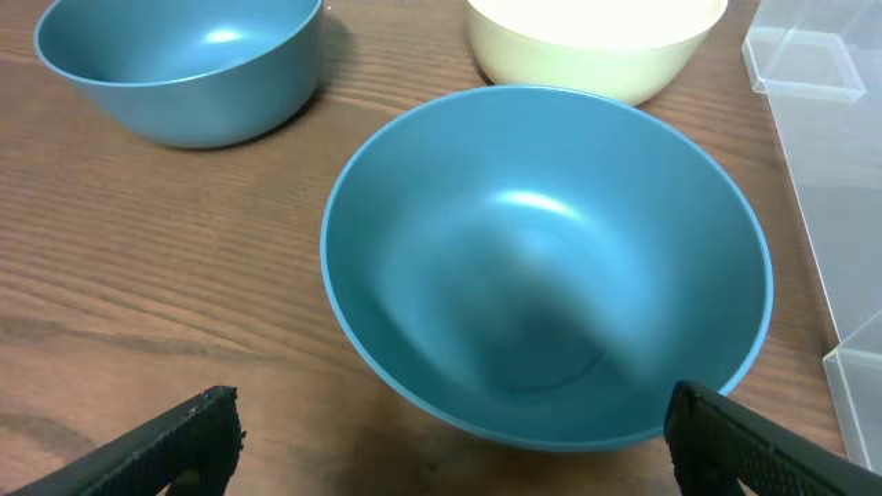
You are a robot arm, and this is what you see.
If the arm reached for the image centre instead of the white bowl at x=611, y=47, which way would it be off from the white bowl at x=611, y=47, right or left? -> left
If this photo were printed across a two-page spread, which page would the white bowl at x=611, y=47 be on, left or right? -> right
